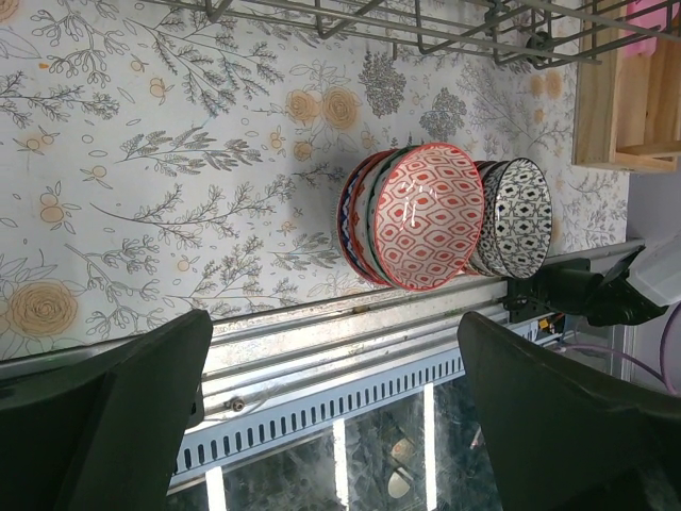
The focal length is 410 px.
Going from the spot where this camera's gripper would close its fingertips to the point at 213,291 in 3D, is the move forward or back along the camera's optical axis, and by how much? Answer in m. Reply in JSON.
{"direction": "forward", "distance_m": 0.196}

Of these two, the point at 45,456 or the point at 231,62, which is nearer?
the point at 45,456

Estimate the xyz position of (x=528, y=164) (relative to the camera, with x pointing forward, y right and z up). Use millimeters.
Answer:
(398, 178, 94)

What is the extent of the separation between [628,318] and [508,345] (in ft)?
1.589

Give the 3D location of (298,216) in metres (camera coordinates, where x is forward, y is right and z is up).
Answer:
(0.382, -0.042, 0.041)

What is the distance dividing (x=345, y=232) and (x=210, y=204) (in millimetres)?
113

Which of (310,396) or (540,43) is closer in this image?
(310,396)

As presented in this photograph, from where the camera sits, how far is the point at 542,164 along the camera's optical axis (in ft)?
1.896

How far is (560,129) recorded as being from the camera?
1.947 ft

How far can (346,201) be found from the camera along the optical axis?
33.2 cm

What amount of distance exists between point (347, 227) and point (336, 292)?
3.99 inches

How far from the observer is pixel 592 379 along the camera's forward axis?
0.276ft

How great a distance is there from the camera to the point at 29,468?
0.063 meters

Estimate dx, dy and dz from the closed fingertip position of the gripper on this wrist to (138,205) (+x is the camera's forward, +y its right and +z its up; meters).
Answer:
(0.160, -0.151, 0.060)

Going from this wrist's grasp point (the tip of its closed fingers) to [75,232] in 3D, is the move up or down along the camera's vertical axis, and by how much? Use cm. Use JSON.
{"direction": "up", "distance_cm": 3.9}

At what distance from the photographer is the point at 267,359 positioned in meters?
0.379

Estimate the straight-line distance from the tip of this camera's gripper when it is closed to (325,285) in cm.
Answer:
25.6

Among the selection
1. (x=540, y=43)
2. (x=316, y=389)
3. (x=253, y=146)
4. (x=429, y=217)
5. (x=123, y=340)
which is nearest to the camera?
(x=123, y=340)

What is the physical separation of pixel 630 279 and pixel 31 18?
597 millimetres

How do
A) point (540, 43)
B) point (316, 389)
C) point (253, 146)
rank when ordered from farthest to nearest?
point (540, 43) > point (316, 389) > point (253, 146)

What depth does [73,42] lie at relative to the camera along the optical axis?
27.7 centimetres

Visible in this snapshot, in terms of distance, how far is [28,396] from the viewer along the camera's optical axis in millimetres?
71

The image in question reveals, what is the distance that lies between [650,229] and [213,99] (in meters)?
0.822

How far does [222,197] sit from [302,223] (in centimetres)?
7.7

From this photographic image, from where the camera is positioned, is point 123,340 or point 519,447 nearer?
point 519,447

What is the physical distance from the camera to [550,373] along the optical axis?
0.286 ft

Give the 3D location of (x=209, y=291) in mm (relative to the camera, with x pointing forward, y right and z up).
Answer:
(344, -112, -25)
